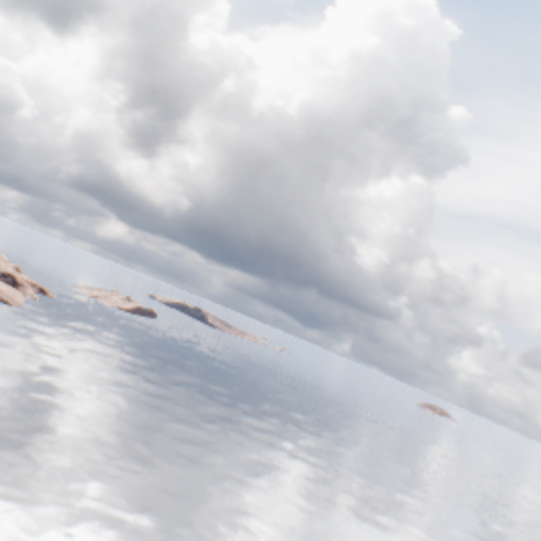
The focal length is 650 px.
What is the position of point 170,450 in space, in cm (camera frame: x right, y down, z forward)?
(-1236, 2059, 8478)

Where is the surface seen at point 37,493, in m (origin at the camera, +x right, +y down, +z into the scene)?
(-19.07, 17.25, 57.26)

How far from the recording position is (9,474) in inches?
2295

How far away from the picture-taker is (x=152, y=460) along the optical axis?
256 ft

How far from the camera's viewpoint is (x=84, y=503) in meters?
59.4

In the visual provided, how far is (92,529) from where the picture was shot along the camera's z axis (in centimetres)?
5523

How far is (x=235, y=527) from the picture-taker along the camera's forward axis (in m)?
69.0

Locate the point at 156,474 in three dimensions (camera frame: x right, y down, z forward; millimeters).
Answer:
(-12219, 20362, 73944)

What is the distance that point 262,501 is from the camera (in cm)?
8069

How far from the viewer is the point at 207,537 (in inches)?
2498

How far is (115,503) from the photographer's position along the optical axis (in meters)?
62.2

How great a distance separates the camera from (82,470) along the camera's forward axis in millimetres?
66153
